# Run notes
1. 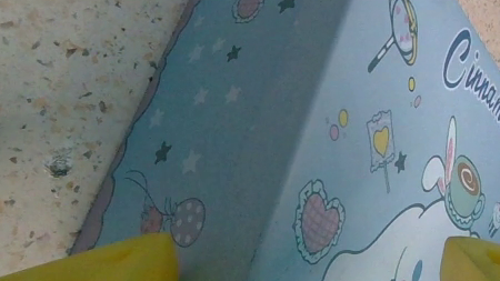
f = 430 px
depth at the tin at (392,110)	4.4 inches
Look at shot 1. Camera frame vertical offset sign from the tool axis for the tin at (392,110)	up
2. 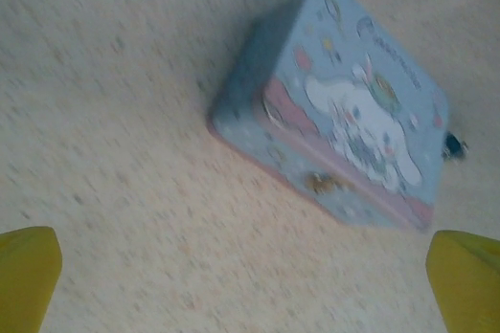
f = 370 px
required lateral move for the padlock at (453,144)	right
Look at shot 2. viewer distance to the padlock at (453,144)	17.3 inches
